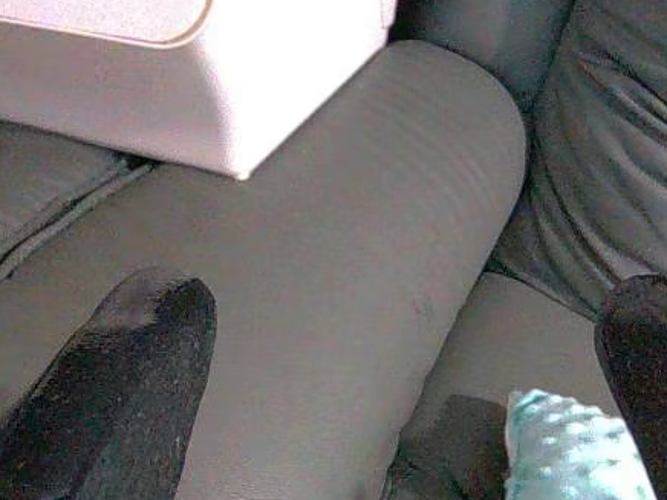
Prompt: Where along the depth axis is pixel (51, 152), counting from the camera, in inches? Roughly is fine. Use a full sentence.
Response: Looking through the camera, pixel (51, 152) is about 17 inches away.

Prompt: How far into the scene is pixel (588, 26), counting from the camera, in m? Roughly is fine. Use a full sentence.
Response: Measured from the camera, pixel (588, 26) is 0.56 meters away.

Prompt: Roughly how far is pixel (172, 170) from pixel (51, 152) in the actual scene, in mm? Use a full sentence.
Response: Measured in 3D, the distance from pixel (172, 170) to pixel (51, 152) is 84 millimeters.

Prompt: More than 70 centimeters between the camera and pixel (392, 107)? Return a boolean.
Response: false

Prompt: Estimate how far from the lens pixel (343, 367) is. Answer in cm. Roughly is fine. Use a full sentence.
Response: Pixel (343, 367) has a depth from the camera of 35 centimeters.

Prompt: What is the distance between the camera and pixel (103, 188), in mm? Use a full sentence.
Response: The estimated depth of pixel (103, 188) from the camera is 403 millimeters.

